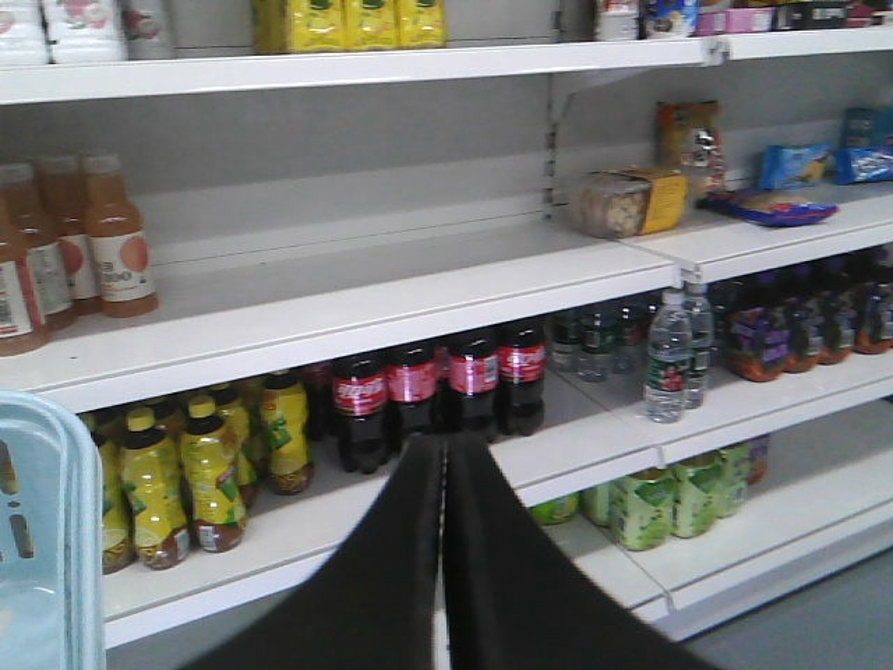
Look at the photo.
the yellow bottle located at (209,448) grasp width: 6 cm
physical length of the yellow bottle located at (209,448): 21 cm
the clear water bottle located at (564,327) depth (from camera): 131 cm
